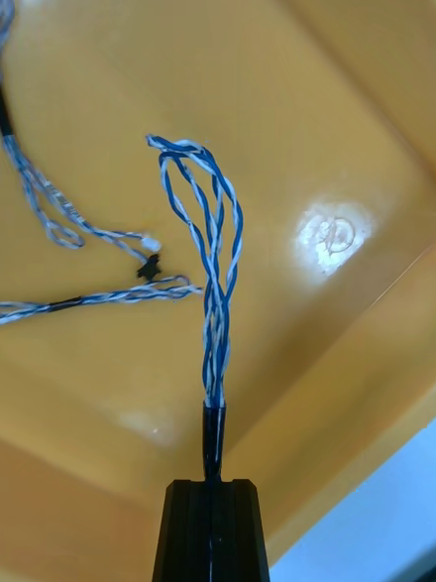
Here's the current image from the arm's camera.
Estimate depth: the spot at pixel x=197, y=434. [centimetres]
24 cm.
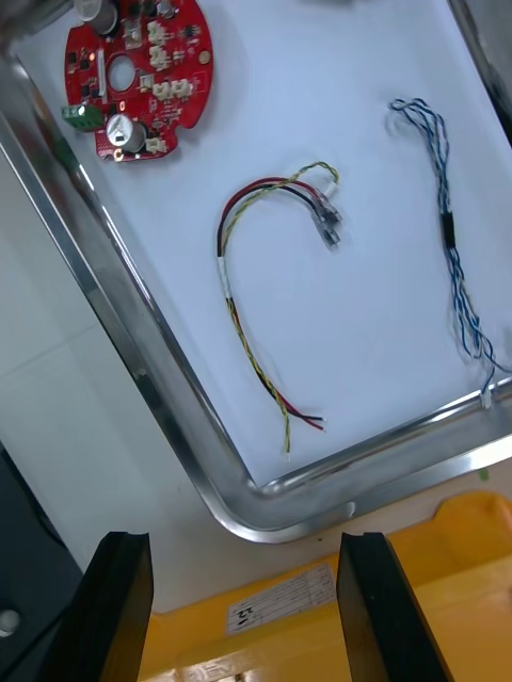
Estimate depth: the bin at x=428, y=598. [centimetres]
20 cm.
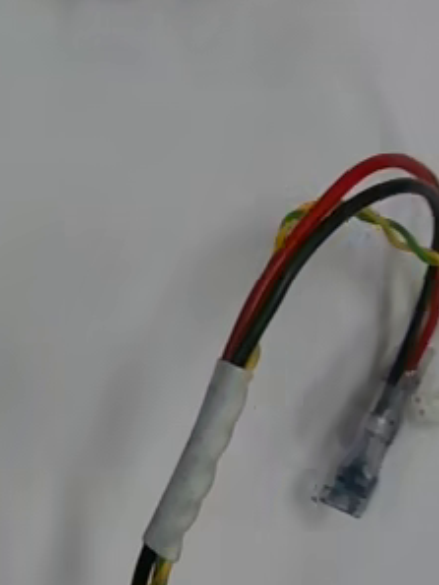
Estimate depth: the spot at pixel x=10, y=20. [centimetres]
12 cm.
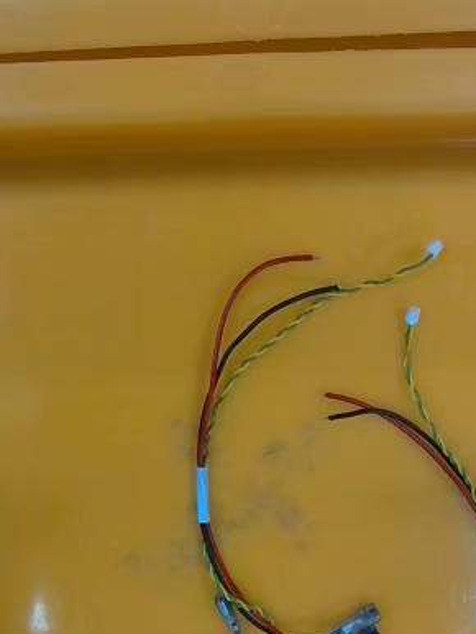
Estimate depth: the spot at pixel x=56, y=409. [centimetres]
24 cm.
